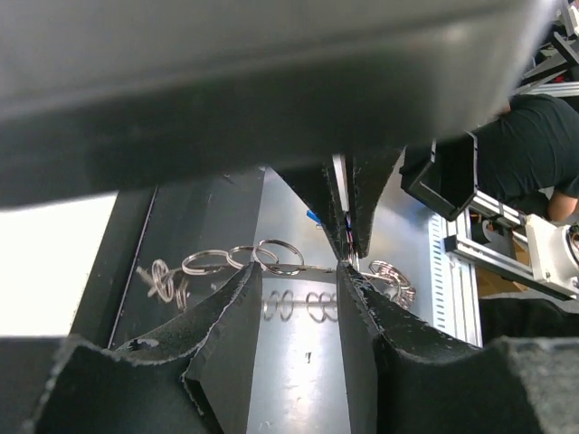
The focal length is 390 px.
Q1. In the actual world, the spot at pixel x=137, y=207 is how far from the spot at pixel x=342, y=252? [mm] Leave out the unit.
A1. 339

Q2. Would you say the spot at pixel x=394, y=317 lies more than 200 mm from where the camera is?
A2. No.

Q3. is the camera less than 1300 mm away from the spot at pixel x=564, y=302
A3. Yes.

Q4. The spot at pixel x=137, y=207: how much farther than the spot at pixel x=342, y=252? [mm] Leave out the unit.
A4. 283

Q5. i need the depth for the spot at pixel x=312, y=357
[mm] Leave out the unit.
A5. 481

Q6. closest to cam between the spot at pixel x=353, y=180 and the spot at pixel x=32, y=292?
A6. spot at pixel x=353, y=180

Q7. Report the point-to-point distance between the spot at pixel x=353, y=180 and the spot at pixel x=32, y=292. [mm] Leave out the unit.
A7. 354

Q8. Judging from the image, how far is the spot at pixel x=564, y=302 from the spot at pixel x=394, y=317? [mm] Leave out the unit.
A8. 1111

